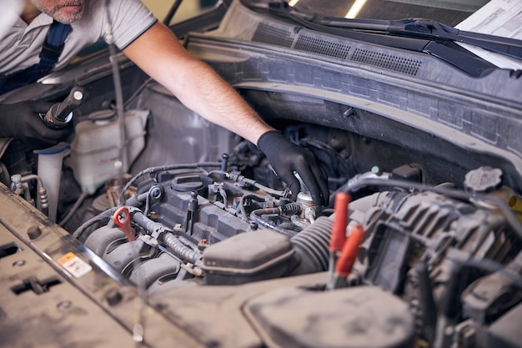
**Which object, the black glove on hand at (293, 163) or the coolant reservoir at (105, 147), has more distance to the camera?**
The coolant reservoir.

**Estimate, in the real 3D scene, the distance from the black glove on hand at (293, 163) to the coolant reservoir at (105, 147). Measure in metres.**
0.57m.

**need width of the coolant reservoir at (105, 147)
Measure in metres.**
0.17m.

**For a two-finger grasp, how wide is the black glove on hand at (293, 163)? Measure in metres.**
0.08m.

**real length of the coolant reservoir at (105, 147)? Measure in metres.**
0.24m.

